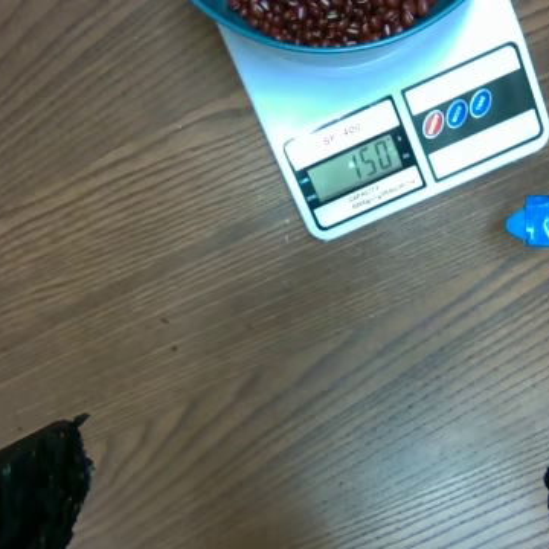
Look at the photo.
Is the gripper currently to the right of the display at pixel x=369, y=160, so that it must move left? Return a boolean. False
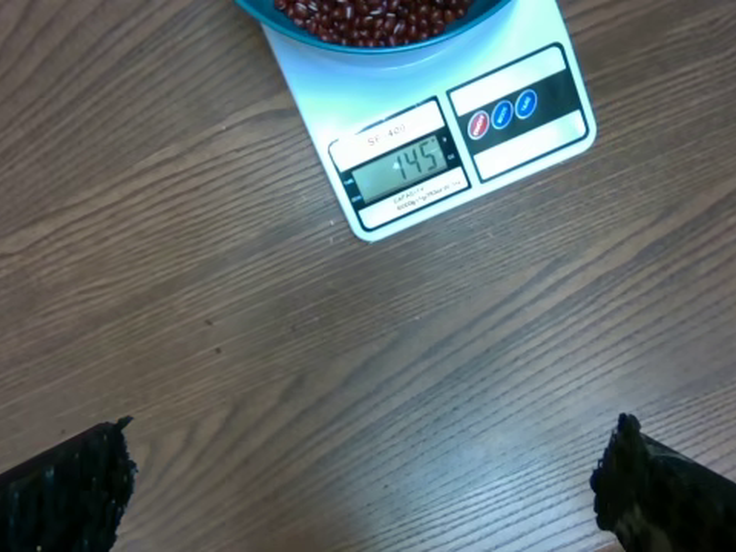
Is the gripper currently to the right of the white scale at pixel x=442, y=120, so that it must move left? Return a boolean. False
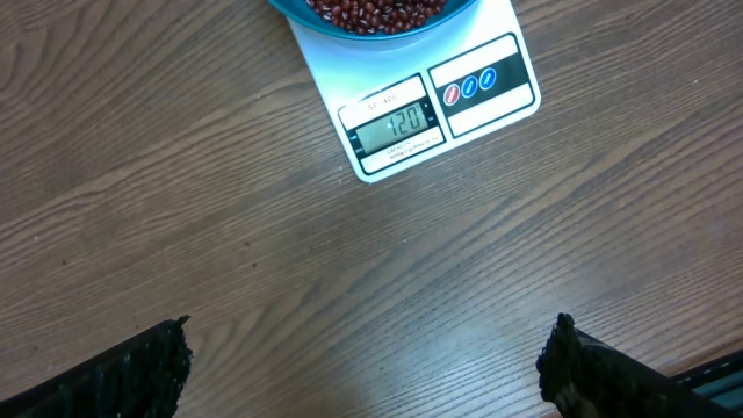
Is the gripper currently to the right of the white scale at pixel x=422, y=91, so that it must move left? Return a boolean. False
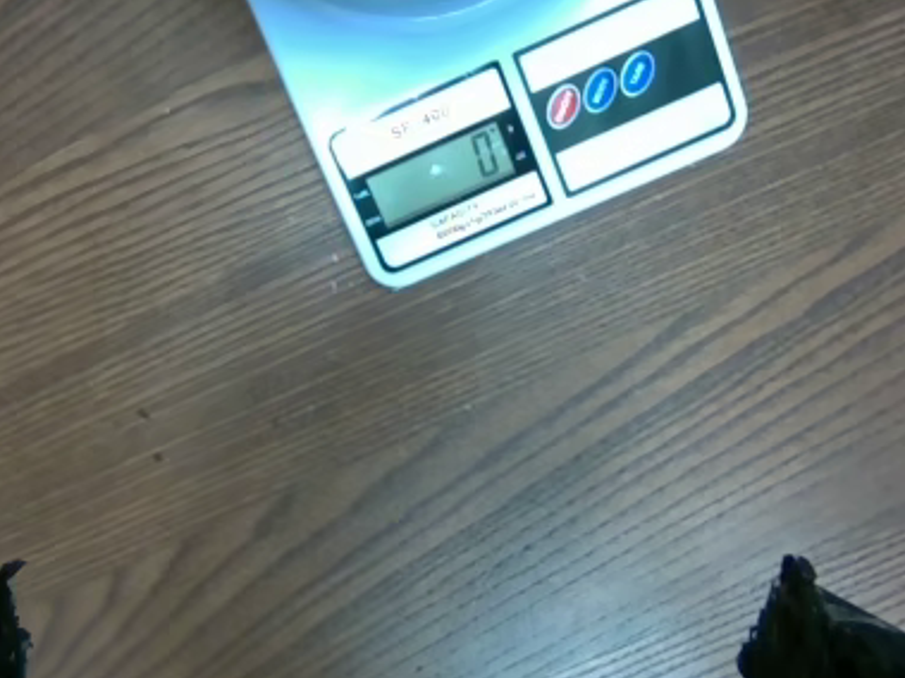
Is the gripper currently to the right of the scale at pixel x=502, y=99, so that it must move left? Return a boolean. False
